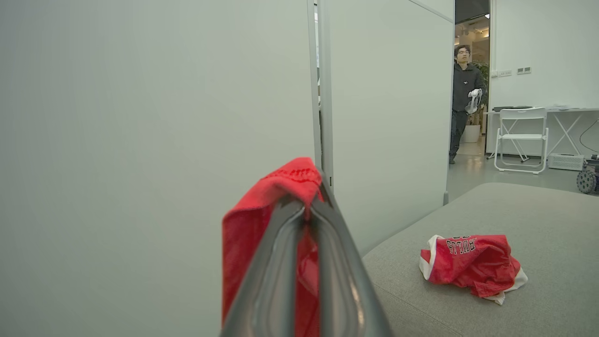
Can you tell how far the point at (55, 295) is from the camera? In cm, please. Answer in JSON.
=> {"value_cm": 39}
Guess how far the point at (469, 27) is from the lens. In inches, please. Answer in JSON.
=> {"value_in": 151}
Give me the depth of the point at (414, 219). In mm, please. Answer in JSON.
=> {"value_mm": 1178}
